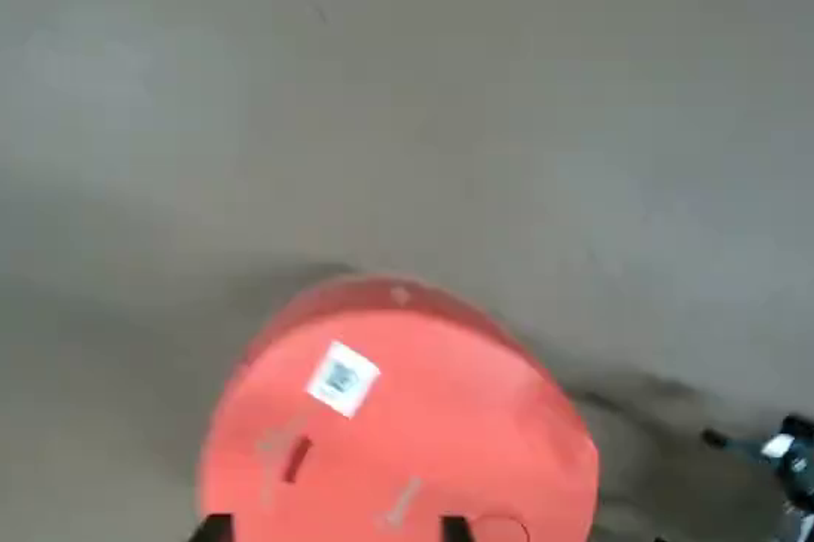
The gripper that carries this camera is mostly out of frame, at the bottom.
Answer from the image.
jaw tips to the lid seen at x=382, y=450 forward along the approach axis: 10.1 cm
L/R offset from the fingertips to the lid seen at x=382, y=450: right 1.2 cm
